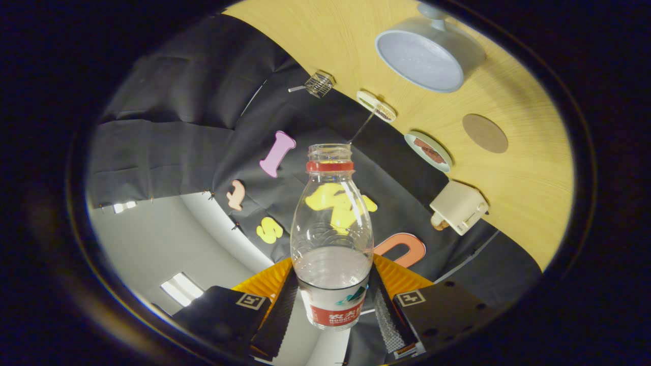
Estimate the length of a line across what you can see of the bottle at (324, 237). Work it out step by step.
Actual size ≈ 5.6 cm
Edge pixels: (290, 237), (372, 237)
Size in the image = 372 - 290 = 82 px
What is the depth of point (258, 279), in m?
0.09
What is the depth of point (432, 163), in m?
0.57
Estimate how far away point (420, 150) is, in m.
0.57
